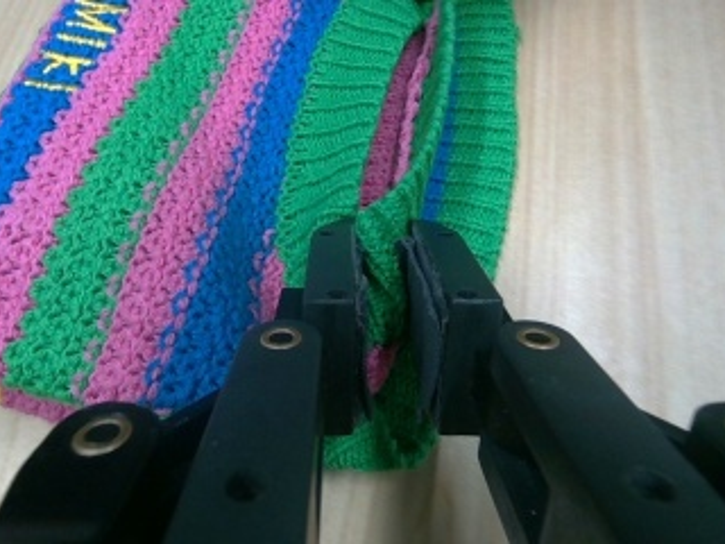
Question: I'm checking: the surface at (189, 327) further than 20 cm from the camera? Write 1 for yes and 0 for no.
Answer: 0

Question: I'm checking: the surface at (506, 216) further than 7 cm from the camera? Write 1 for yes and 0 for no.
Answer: 1

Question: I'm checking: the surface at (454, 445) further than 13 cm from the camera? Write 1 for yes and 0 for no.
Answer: 0

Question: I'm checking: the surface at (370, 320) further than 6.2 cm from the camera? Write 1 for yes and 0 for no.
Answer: 1

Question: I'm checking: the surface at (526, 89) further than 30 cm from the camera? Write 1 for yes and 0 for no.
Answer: 0

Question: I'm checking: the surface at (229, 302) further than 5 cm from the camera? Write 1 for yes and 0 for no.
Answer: 1

